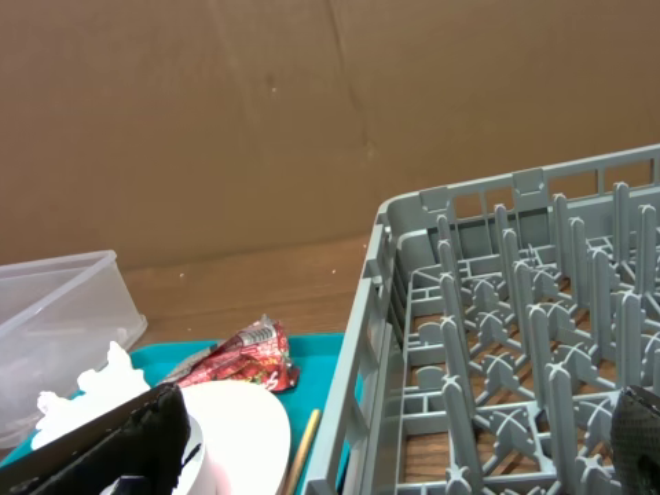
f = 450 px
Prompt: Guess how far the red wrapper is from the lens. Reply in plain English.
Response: That's 0.388 m.

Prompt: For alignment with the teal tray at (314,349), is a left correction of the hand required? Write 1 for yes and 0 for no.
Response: 1

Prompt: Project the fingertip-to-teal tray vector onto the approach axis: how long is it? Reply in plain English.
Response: The teal tray is 0.266 m ahead.

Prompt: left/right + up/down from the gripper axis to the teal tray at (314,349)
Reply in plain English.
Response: The gripper should go 0.080 m to the left and 0.191 m down.

